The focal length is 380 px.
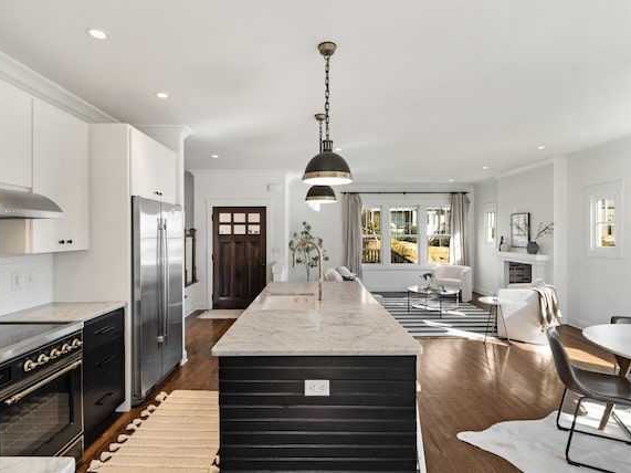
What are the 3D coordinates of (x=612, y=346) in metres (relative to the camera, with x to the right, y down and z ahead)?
(1.84, 0.68, 2.39)

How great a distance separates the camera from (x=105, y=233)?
3018mm

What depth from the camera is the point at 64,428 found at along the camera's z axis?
86.2 inches

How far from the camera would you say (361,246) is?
29.0 feet

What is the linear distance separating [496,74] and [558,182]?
161 inches

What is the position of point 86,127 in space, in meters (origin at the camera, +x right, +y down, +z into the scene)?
(-1.83, -0.87, 2.98)

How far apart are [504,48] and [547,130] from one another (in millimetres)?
2538

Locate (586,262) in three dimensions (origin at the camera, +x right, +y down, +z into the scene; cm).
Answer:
(395, 38, 562)

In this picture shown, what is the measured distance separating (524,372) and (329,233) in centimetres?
527

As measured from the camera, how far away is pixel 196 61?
2572 mm

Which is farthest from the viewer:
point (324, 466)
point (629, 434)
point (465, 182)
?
point (465, 182)

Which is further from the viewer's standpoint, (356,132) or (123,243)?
(356,132)

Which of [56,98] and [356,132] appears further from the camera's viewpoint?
[356,132]

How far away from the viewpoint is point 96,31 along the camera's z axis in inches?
84.9

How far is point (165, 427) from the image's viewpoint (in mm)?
2736

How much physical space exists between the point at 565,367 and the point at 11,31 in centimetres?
394

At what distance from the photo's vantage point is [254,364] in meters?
1.79

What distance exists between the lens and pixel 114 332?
2.84 meters

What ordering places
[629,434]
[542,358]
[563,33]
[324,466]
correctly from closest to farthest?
1. [324,466]
2. [563,33]
3. [629,434]
4. [542,358]

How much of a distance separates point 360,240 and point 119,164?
6.34 meters

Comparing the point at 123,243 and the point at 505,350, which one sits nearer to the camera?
the point at 123,243

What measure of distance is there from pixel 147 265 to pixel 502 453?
2.95 m

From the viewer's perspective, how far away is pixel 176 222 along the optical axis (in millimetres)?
3747
